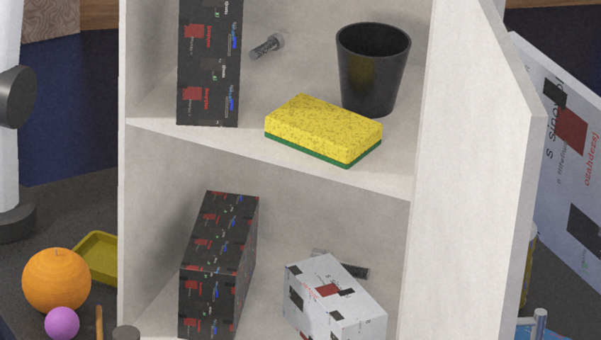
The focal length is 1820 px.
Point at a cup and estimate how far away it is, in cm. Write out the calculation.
Pixel: (371, 66)
Edge pixels: (353, 112), (378, 23)
Size in pixels = √((378 - 353)² + (112 - 23)²) = 92 px
True size ≈ 10.3 cm
Depth = focal length × true size / size in pixels = 1820 × 10.3 / 92 = 203.8 cm
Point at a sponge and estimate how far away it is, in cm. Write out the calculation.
Pixel: (323, 130)
Edge pixels: (273, 111), (372, 150)
Size in pixels = √((372 - 273)² + (150 - 111)²) = 106 px
True size ≈ 11.3 cm
Depth = focal length × true size / size in pixels = 1820 × 11.3 / 106 = 194.0 cm
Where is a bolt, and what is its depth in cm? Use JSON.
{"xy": [268, 46], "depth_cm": 205.8}
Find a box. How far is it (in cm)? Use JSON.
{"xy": [217, 267], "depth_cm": 204.7}
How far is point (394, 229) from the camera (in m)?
2.192
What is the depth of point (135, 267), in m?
2.072
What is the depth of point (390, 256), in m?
2.214
